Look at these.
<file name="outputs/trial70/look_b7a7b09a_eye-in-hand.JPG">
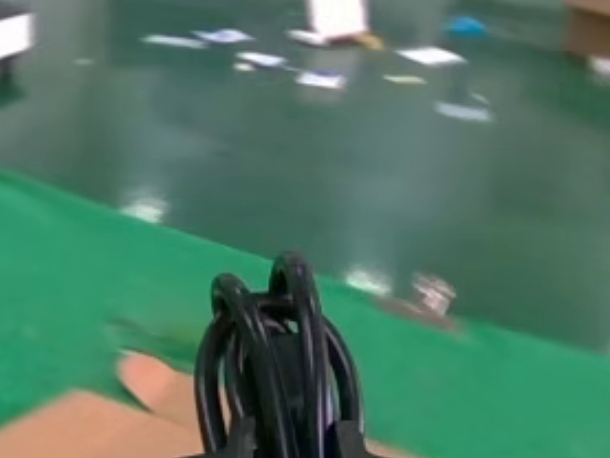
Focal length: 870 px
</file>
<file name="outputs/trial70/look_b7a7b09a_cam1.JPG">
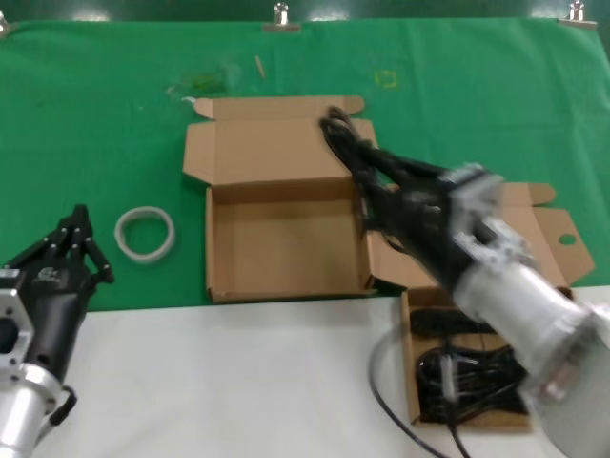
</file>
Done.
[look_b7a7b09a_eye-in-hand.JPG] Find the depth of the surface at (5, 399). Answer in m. 0.61
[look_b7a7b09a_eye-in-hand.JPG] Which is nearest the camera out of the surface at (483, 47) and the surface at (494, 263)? surface at (494, 263)
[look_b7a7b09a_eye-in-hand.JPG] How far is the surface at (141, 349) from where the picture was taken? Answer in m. 0.68
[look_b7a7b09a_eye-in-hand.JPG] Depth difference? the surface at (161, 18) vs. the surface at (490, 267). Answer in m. 2.03
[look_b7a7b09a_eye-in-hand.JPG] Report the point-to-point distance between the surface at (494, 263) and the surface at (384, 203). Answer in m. 0.42
